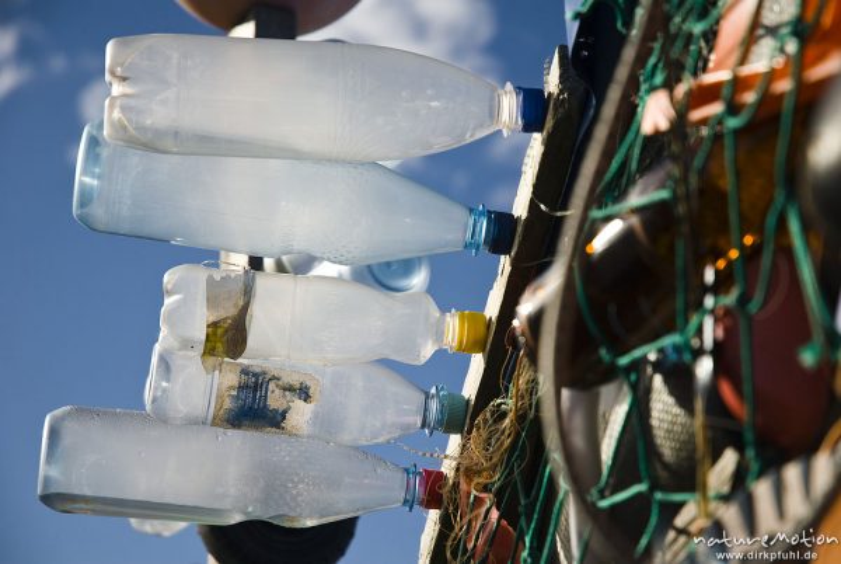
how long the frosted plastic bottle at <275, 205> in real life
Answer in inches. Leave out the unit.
12.2
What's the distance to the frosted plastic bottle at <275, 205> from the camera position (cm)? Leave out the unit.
112.0
